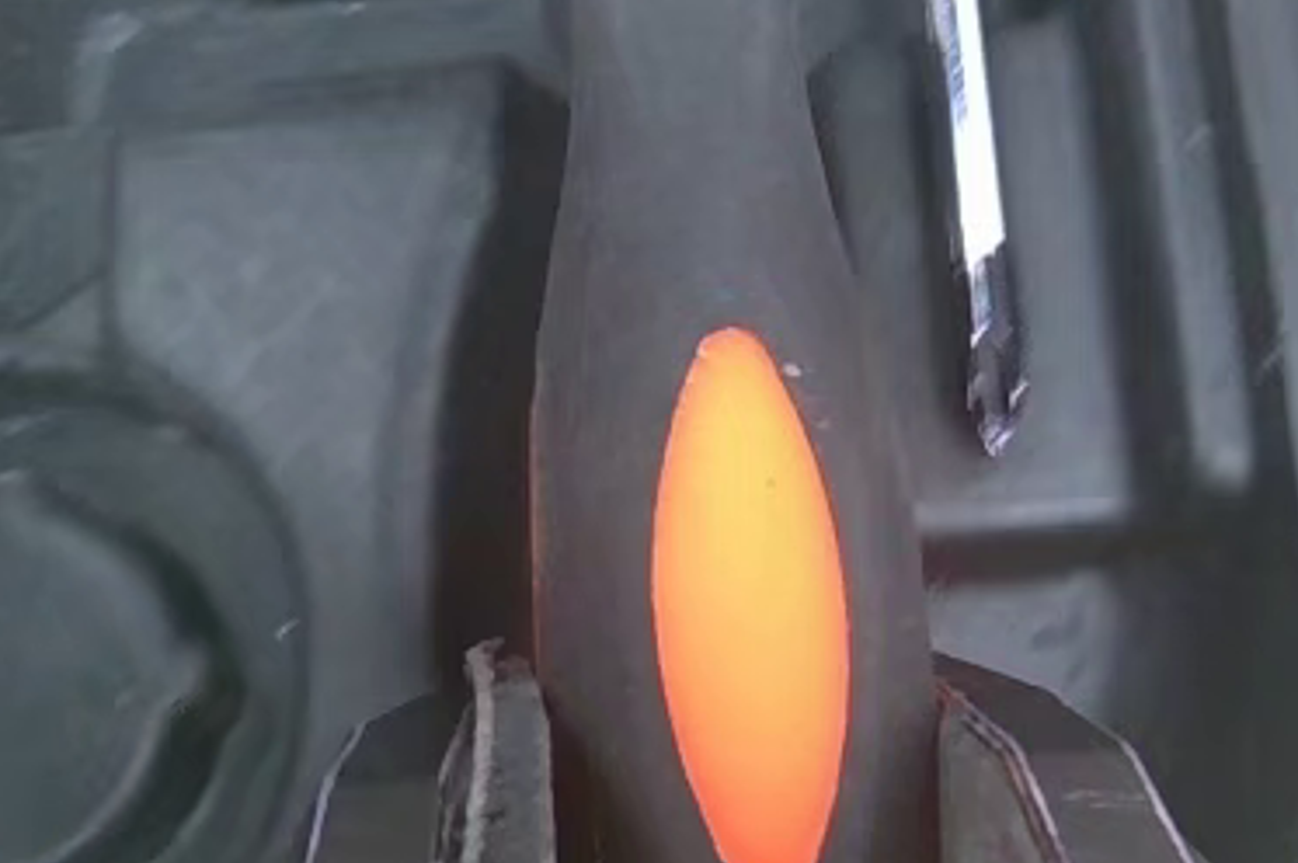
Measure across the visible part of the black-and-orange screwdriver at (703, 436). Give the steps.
Physical size ≈ 2.3 cm
Opposite edges: (534, 441), (889, 431)
Size in the image = sqrt((889 - 534)^2 + (441 - 431)^2) = 355 px
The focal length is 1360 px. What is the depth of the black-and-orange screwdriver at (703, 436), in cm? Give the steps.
Distance from the camera = focal length * physical size / size in the image = 1360 * 2.3 / 355 = 8.8 cm
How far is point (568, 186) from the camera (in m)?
0.095
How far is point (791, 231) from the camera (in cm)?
9.0
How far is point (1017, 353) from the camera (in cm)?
11.7
